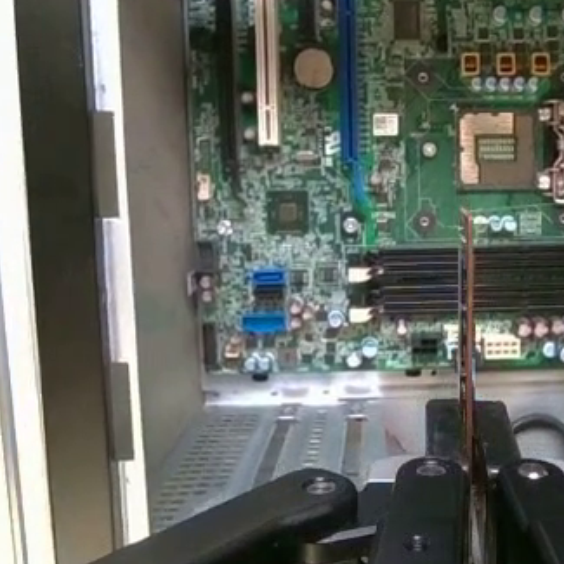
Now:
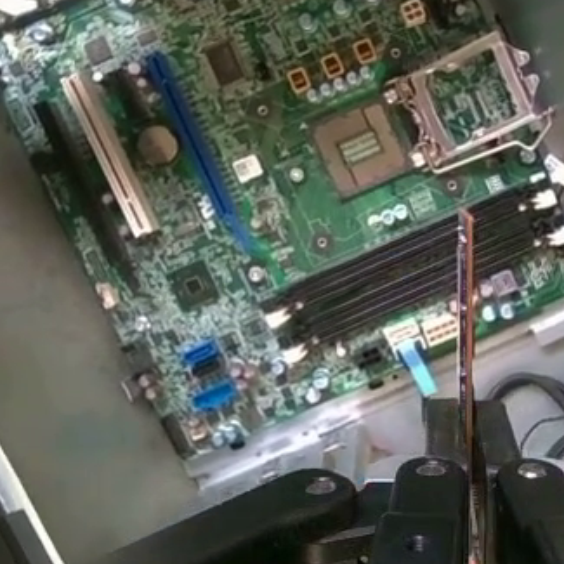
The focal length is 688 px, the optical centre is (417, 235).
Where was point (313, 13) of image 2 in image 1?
[507, 8]
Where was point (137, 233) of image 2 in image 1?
[262, 142]
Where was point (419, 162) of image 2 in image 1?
[543, 184]
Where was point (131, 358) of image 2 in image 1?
[199, 255]
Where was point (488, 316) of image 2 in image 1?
[547, 352]
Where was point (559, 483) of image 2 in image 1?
on the gripper
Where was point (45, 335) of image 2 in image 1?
[151, 203]
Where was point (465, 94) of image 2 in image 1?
out of view
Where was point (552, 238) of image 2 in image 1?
out of view
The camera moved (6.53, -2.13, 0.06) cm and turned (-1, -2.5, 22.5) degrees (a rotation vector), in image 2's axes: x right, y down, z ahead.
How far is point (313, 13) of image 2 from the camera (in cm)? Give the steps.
Match in image 1: (507, 8)
Lens distortion: small
With the camera's turn undone = (507, 8) rotated by (1, 2.5, -22.5) degrees = (440, -29)
Parallax in x = 440 - 313 = 127 px
Pixels from centre = 440 - 417 = 23 px
Depth = (focal length * move right - pixels from centre * move ahead) / parallax = (688 * 6.53 - 23 * 0.06) / 127 = (4492.64 - 1.38) / 127 = 4491.26 / 127 = 35.4 cm
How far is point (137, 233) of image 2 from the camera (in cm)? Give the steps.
Match in image 1: (262, 142)
Lens distortion: small
With the camera's turn undone = (262, 142) rotated by (1, 2.5, -22.5) degrees = (266, 191)
Parallax in x = 266 - 137 = 129 px
Pixels from centre = 266 - 417 = -151 px
Depth = (focal length * move right - pixels from centre * move ahead) / parallax = (688 * 6.53 - (-151) * 0.06) / 129 = (4492.64 - (-9.06)) / 129 = 4501.7 / 129 = 34.9 cm
